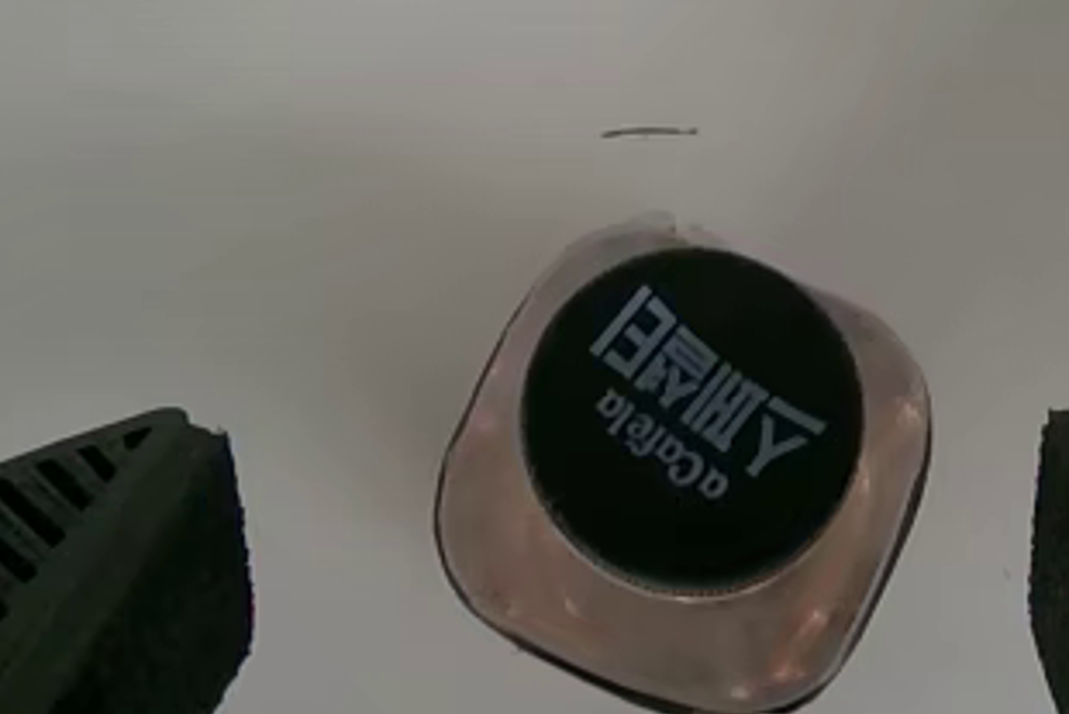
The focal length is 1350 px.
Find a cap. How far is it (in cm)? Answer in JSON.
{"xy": [687, 384], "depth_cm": 15.8}
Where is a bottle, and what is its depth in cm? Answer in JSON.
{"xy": [687, 453], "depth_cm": 15.7}
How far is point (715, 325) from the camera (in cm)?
16.1
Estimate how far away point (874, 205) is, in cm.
33.2
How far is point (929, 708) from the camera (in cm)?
30.7
